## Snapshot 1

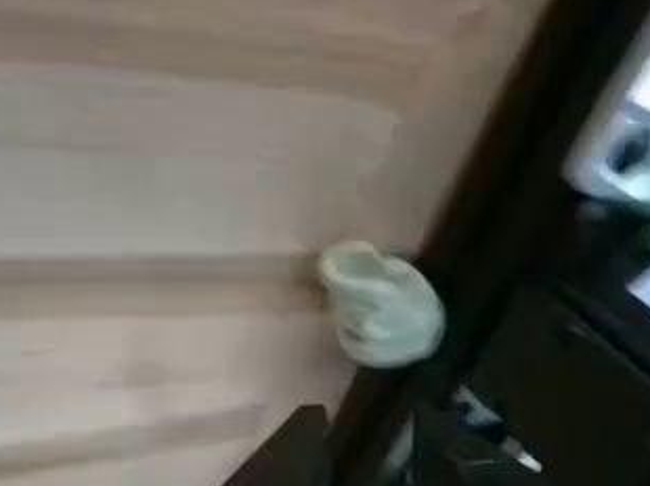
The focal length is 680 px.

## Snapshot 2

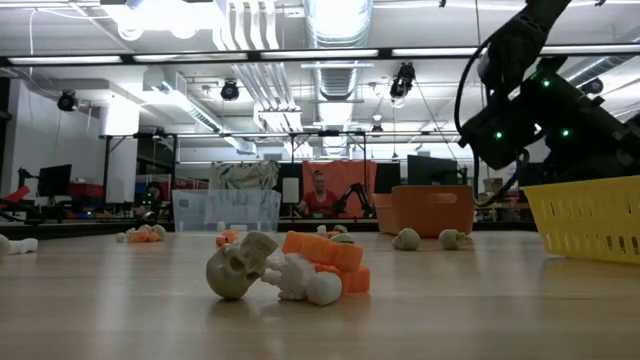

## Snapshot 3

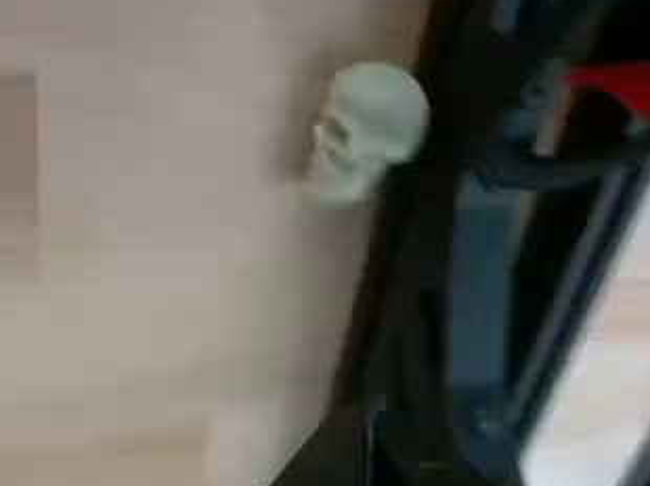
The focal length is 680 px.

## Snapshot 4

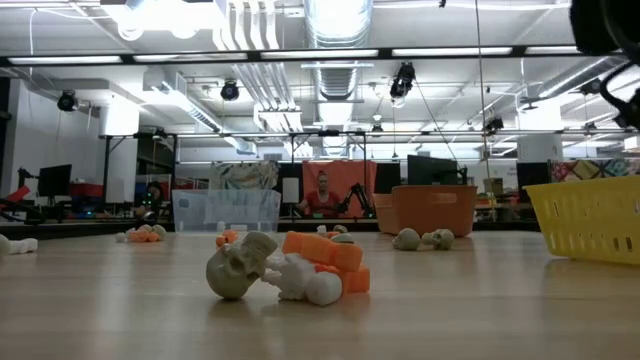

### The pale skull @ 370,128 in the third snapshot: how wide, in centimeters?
In reality, the pale skull @ 370,128 in the third snapshot is 2.3 centimetres wide.

